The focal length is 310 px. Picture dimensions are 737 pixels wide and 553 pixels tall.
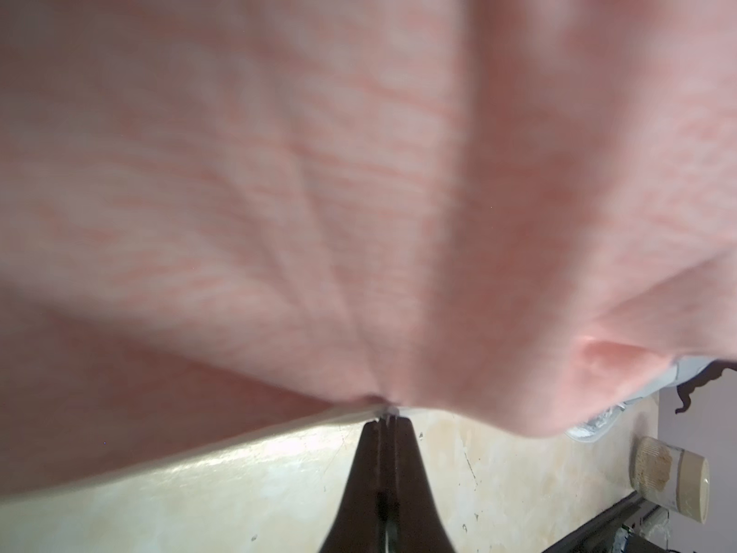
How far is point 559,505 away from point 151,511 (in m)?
0.360

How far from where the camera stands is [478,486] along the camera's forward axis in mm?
233

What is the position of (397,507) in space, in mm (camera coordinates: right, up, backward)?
(6, -43, -63)

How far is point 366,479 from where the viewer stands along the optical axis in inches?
2.75

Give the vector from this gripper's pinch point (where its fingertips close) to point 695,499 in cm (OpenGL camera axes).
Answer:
(43.9, -23.3, -30.9)

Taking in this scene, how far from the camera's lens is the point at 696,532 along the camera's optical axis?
0.516 meters

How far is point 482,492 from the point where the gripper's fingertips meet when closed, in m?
0.194

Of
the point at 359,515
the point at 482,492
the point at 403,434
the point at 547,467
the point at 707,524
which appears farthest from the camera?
the point at 707,524

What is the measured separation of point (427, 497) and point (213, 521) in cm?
11.4

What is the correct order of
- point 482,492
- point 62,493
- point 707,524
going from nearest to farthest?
point 62,493 → point 482,492 → point 707,524

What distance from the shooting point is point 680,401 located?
21.25 inches

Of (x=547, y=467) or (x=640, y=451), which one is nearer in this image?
(x=547, y=467)

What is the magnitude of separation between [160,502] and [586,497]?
427mm

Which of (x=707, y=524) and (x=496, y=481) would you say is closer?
(x=496, y=481)

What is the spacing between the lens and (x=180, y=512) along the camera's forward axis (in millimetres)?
126

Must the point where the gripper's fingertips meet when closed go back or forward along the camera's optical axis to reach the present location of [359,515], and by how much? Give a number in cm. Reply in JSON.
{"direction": "back", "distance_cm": 3.5}

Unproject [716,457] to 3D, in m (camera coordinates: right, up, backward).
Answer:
(0.586, -0.284, -0.501)

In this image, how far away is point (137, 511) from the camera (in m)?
0.118

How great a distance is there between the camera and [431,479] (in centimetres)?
20.4

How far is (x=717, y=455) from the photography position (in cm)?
50.0

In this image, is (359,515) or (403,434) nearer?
(359,515)

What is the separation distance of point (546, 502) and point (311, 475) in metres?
0.264

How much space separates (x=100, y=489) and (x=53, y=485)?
0.042ft

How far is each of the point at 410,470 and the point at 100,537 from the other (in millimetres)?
119

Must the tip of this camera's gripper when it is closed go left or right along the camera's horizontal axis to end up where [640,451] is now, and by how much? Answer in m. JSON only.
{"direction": "right", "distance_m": 0.406}

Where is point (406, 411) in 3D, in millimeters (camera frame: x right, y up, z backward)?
(24, -78, -193)

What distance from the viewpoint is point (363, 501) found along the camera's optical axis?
0.064m
